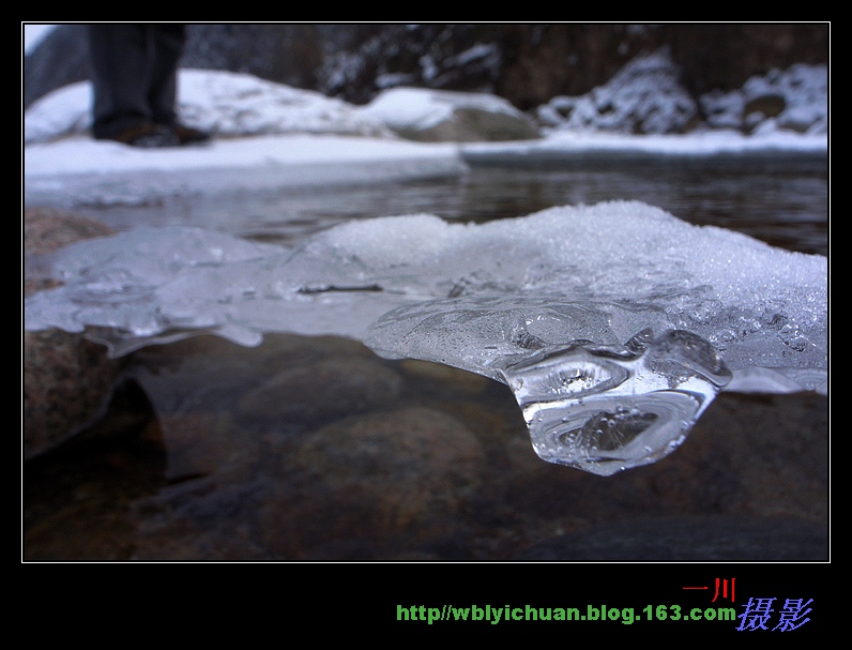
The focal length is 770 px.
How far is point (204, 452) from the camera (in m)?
1.137
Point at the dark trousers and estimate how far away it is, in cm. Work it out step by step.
Position in the image: (134, 75)
Opposite edges: (117, 133), (149, 25)
Apparent size = √((149 − 117)² + (133 − 25)²) = 113 px
Physical size ≈ 39.4 cm
Distance from the camera = focal length × physical size / apparent size = 770 × 39.4 / 113 = 268.5 cm
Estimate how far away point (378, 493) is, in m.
1.064
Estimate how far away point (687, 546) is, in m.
0.996
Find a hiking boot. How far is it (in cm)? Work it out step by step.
Position in the image: (146, 136)
Opposite edges: (99, 137), (179, 138)
Apparent size = √((179 − 99)² + (138 − 137)²) = 80 px
Physical size ≈ 27.4 cm
Distance from the camera = focal length × physical size / apparent size = 770 × 27.4 / 80 = 263.7 cm
